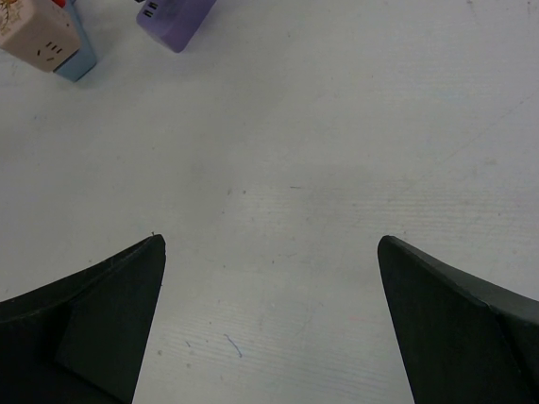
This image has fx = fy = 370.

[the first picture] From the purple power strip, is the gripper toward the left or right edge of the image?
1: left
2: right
2
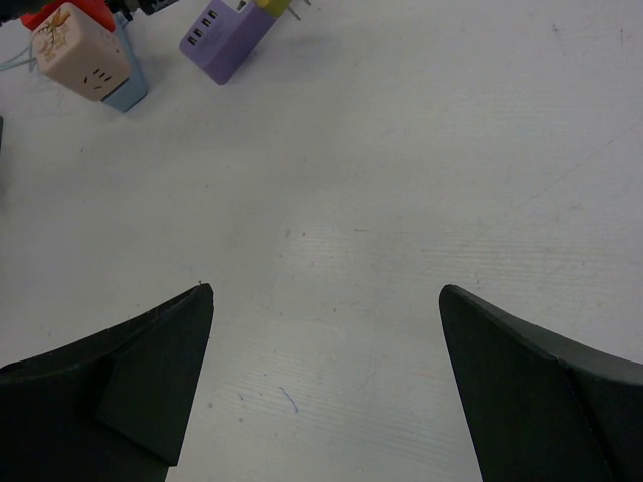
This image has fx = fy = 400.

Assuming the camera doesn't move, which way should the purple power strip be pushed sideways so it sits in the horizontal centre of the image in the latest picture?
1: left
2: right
2
